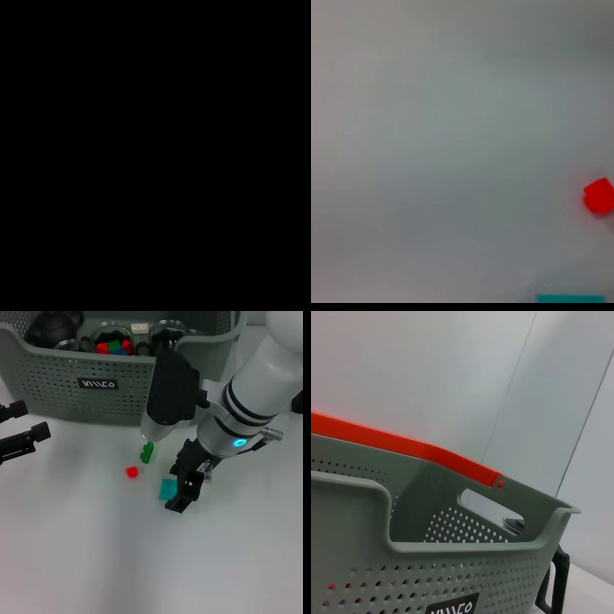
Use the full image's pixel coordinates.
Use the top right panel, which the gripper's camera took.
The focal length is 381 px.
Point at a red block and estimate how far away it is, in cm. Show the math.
Pixel: (601, 195)
Opposite edges: (591, 184), (609, 210)
Apparent span = √((609 − 591)² + (210 − 184)²) = 32 px
True span ≈ 1.6 cm
Depth = focal length × true span / apparent span = 381 × 1.6 / 32 = 19.1 cm
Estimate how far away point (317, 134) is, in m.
0.226
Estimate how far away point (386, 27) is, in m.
0.246
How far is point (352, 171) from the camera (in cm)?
21.8
